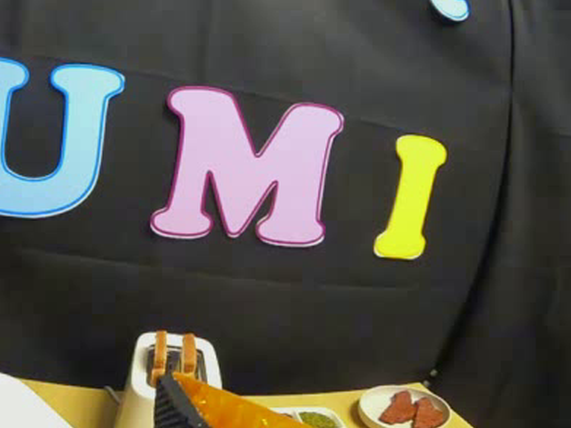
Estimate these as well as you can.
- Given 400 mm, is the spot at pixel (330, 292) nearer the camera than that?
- nope
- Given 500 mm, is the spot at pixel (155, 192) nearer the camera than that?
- nope
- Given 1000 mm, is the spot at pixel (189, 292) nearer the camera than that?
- yep
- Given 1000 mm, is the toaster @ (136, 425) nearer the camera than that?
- yep
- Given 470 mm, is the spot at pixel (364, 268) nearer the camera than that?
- nope
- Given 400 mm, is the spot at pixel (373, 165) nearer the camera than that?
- nope
